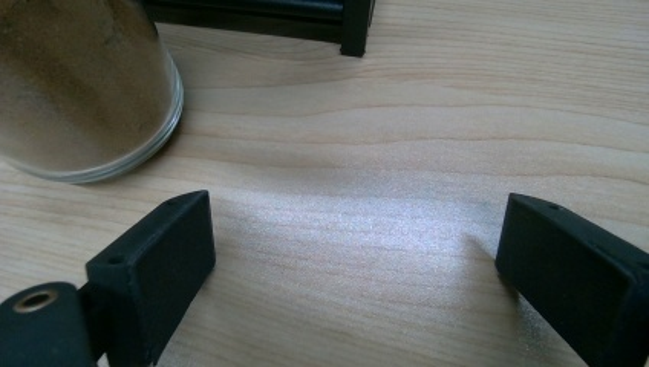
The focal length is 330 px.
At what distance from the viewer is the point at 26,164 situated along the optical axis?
0.08 m

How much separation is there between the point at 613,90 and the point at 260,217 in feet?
0.36

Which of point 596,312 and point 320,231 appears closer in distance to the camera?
point 596,312

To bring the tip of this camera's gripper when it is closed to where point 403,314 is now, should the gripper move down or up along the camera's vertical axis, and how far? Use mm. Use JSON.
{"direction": "down", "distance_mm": 23}

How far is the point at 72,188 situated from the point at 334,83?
8.2cm

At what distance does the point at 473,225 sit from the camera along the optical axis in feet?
0.27

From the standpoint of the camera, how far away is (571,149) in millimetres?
91

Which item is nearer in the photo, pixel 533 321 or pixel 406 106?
pixel 533 321

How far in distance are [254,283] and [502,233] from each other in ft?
0.19

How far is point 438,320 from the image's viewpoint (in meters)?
0.07

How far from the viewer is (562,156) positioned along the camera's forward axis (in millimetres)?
90

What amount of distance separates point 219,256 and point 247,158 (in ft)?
0.09

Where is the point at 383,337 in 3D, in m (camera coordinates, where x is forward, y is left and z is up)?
(0.073, -0.013, -0.034)

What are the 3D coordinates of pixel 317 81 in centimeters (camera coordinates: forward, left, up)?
(10.6, 0.2, 3.2)

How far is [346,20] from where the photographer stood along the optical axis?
0.325 ft

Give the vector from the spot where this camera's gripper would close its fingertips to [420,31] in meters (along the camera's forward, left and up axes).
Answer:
(0.001, -0.024, 0.059)

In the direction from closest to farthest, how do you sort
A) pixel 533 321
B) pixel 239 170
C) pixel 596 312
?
pixel 596 312, pixel 533 321, pixel 239 170

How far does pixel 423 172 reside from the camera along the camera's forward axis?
90 mm

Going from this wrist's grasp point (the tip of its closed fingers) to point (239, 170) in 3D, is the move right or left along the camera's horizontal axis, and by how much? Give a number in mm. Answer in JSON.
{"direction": "left", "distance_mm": 33}

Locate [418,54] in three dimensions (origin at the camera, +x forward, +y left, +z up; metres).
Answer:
(0.109, -0.031, 0.042)

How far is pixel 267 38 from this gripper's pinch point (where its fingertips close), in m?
0.06

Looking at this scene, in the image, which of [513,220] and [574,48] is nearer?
[513,220]

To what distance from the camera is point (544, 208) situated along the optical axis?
6.0cm

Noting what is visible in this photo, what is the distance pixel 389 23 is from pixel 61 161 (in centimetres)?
10.5

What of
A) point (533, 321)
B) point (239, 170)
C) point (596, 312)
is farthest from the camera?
point (239, 170)

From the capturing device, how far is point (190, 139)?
9.9 cm

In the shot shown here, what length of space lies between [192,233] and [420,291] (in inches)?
2.03
